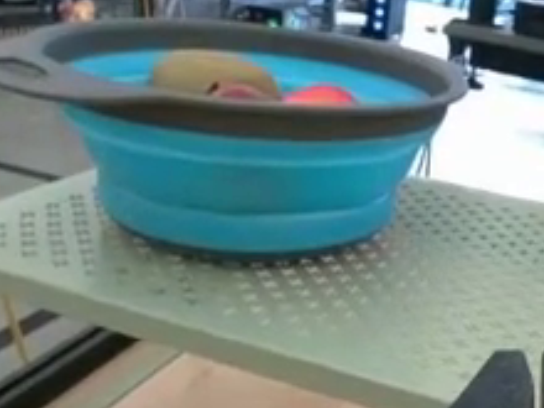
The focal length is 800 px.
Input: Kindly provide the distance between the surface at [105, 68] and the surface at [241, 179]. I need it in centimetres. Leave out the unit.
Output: 13.8
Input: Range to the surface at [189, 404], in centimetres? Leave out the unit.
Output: 52.4
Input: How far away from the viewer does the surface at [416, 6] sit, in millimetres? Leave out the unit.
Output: 4946
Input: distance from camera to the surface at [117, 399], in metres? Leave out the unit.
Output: 0.526
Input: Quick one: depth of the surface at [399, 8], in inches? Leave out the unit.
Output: 195.2
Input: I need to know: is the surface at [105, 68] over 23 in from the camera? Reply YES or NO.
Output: NO.
